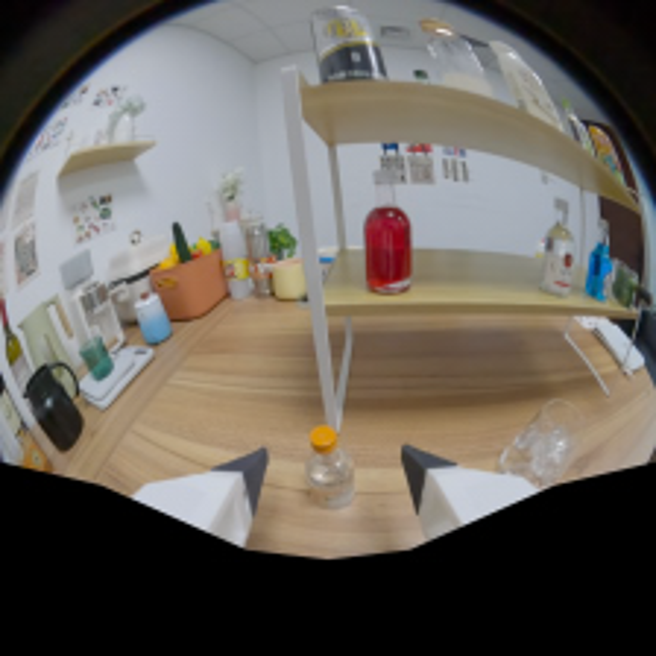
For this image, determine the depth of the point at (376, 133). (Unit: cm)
approximately 22.7 centimeters

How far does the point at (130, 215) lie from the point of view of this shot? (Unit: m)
approximately 0.647 meters

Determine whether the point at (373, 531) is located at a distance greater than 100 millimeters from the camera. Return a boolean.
true

